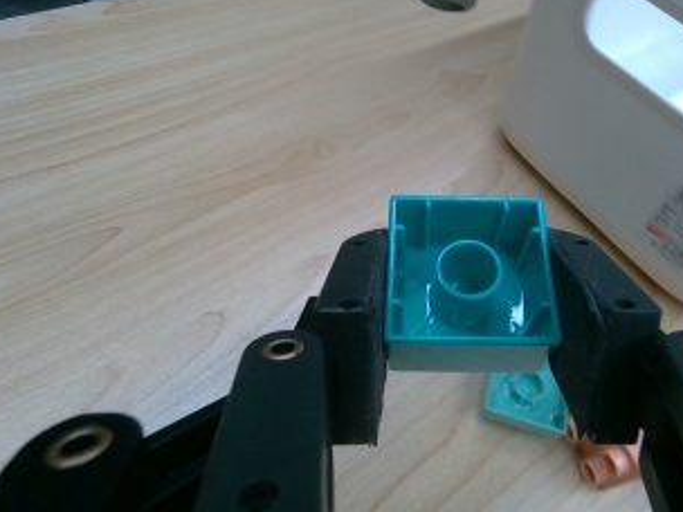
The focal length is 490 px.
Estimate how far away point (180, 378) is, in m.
0.18
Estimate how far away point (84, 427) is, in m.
0.06
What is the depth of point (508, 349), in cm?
8.7
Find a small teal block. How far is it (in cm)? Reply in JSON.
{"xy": [470, 313], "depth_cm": 9.2}
